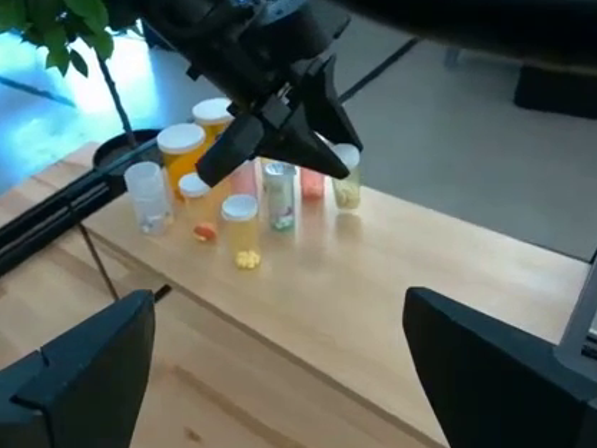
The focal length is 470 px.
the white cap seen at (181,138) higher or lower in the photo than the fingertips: Higher.
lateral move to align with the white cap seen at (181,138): 7.2 cm to the left.
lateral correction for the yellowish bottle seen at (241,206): Left.
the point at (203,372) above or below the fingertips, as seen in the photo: Below.
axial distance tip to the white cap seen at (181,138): 33.9 cm.
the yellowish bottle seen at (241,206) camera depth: 35.2 cm.
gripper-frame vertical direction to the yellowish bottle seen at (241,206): Down.
